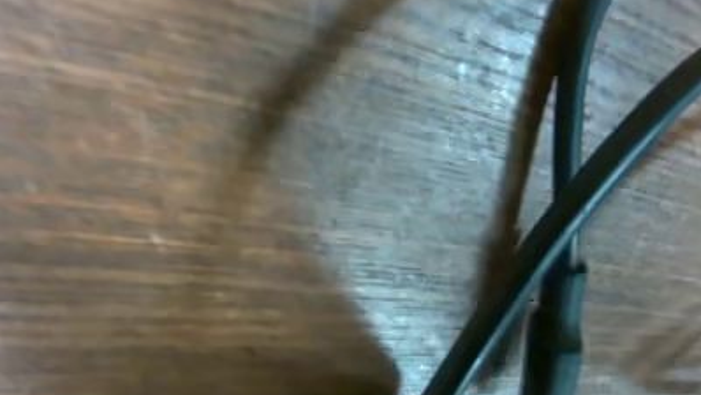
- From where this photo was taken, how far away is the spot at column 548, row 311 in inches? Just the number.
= 4
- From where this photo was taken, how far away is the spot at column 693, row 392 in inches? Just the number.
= 5
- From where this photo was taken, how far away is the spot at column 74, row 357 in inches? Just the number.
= 3
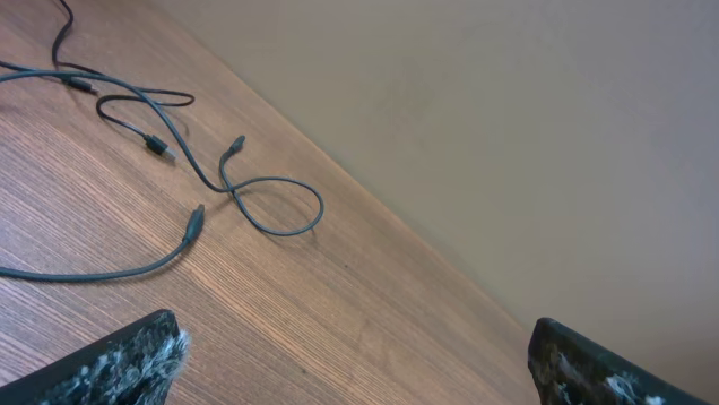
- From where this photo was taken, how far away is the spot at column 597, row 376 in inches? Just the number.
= 3
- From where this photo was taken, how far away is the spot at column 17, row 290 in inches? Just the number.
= 8
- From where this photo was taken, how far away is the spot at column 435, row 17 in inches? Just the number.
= 21
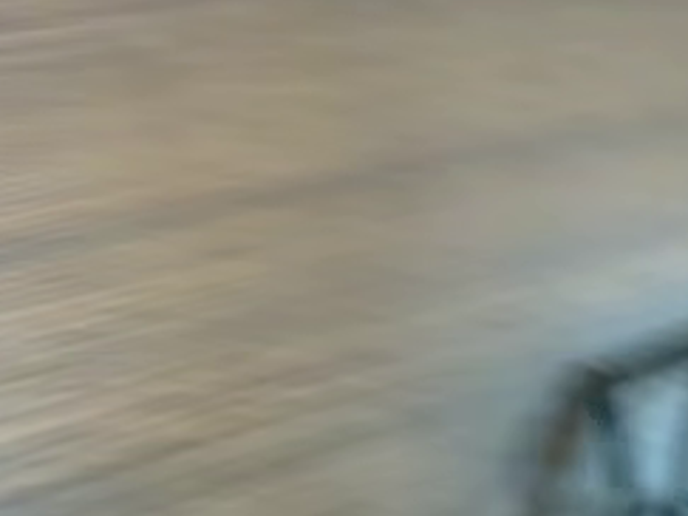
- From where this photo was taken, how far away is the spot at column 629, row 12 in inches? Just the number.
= 12
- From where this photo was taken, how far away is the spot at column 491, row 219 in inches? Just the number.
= 10
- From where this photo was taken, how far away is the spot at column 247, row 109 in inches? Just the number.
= 10
